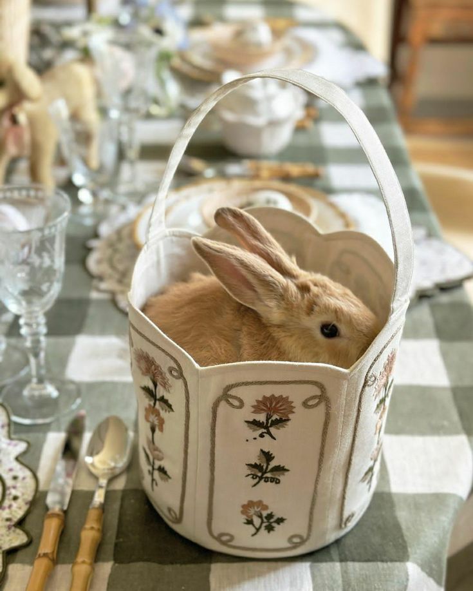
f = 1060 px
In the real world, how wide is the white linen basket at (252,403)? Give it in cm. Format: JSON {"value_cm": 19.3}
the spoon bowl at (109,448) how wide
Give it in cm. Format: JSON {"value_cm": 3.7}
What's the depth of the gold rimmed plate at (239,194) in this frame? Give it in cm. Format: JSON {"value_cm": 117.6}
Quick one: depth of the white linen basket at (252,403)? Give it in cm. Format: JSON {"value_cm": 74.4}
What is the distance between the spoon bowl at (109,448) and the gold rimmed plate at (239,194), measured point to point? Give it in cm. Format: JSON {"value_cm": 38.3}
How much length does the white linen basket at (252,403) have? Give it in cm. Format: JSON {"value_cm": 35.7}
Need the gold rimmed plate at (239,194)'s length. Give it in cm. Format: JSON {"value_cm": 23.3}
